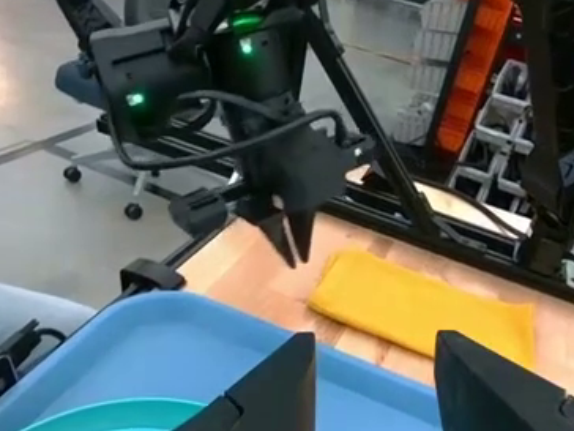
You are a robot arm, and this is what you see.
How far the fingers are from the yellow napkin seen at (372, 294)? No need to be exact. That's about 0.43 meters.
How far the fingers are from the tray seen at (169, 346)? No need to be exact. That's about 0.36 meters.
